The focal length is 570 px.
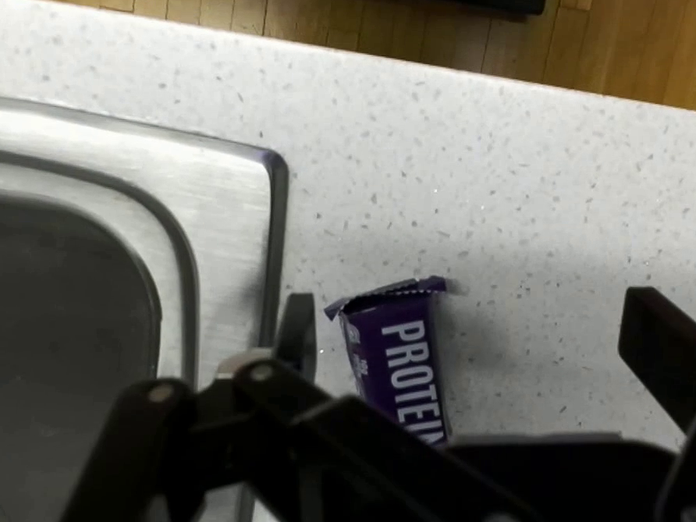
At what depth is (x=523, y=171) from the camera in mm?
232

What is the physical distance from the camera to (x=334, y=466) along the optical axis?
8.9cm

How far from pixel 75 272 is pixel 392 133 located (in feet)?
0.812

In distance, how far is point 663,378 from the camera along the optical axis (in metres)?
0.137

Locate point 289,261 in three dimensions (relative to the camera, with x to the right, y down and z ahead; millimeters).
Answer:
(-24, 0, 241)

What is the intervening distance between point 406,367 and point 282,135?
10.7cm

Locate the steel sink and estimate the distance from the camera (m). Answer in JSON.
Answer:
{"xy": [228, 207], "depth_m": 0.233}

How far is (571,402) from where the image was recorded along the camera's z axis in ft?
0.834

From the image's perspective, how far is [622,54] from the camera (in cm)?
104.6

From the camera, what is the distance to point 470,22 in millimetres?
1037

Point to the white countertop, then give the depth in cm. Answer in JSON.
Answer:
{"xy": [519, 184], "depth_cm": 23.3}

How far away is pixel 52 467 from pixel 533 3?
38.60 inches

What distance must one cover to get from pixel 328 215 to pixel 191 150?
0.060 metres

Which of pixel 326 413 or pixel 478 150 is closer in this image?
pixel 326 413

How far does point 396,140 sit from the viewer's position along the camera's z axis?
0.229 m

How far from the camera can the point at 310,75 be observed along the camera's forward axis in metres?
0.224

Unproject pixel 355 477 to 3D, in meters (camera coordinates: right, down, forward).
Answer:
(0.001, 0.032, 0.085)

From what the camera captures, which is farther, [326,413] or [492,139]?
[492,139]
